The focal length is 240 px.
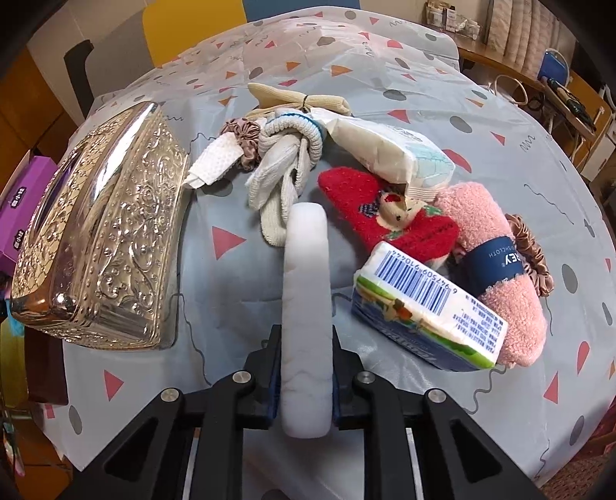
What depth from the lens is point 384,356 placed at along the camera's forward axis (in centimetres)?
12.6

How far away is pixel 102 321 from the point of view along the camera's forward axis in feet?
0.27

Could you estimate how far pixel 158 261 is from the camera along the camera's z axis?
0.13 meters

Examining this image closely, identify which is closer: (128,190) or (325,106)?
(128,190)

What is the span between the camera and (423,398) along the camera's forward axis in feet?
0.21

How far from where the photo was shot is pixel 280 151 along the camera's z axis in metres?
0.15

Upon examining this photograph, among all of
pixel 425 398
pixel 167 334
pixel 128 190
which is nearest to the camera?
pixel 425 398

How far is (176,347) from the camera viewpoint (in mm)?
141

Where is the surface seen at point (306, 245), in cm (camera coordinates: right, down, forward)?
(0.2, -1.1, 10.8)

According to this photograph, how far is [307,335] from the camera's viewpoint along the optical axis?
0.09 metres

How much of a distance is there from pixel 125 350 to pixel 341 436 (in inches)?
6.56

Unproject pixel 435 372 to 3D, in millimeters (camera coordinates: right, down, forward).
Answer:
(81, 63, 117)

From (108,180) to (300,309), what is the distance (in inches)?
4.83

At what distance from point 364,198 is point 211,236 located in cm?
11.3

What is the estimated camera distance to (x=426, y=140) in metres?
0.14

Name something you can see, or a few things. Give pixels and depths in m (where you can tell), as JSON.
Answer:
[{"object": "embossed silver box", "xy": [104, 246], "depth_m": 0.085}, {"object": "long white sponge", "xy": [306, 277], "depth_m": 0.100}, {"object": "barcoded tissue pack", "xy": [427, 312], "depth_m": 0.083}, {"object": "red sock", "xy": [370, 204], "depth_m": 0.146}, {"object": "rolled pink towel", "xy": [497, 246], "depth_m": 0.105}, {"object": "brown scrunchie", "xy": [533, 254]}]

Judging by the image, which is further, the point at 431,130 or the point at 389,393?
the point at 431,130

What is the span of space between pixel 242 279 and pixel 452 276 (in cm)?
14.3
